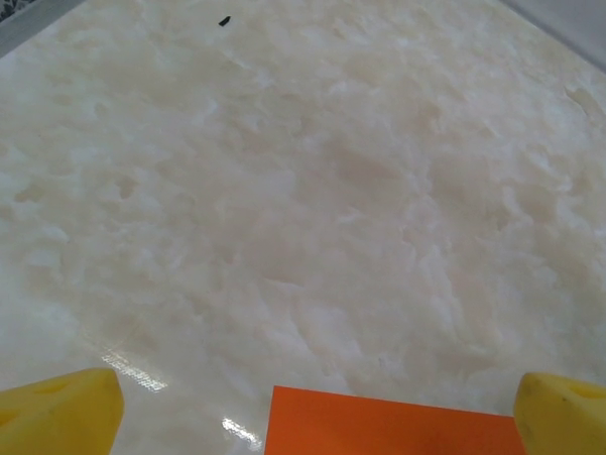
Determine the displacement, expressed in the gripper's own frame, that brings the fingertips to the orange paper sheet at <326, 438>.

0.4 centimeters to the right, 11.3 centimeters down, 7.5 centimeters forward.

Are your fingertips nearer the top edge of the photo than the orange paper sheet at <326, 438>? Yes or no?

Yes.

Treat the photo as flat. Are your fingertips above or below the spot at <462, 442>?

Above.

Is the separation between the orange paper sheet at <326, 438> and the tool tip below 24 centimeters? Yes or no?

Yes.

